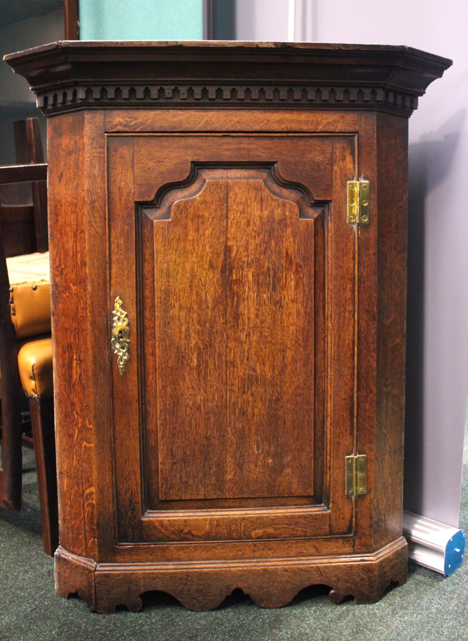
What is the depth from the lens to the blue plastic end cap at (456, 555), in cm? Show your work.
Edges: (457, 530), (453, 573)
Physical size parallel to the image plane ≈ 11.1 cm
Size in the image = √((457 − 453)² + (573 − 530)²) = 43 px
Focal length ≈ 650 px
Depth = focal length × physical size ÷ size in the image = 650 × 11.1 ÷ 43 = 167.8 cm
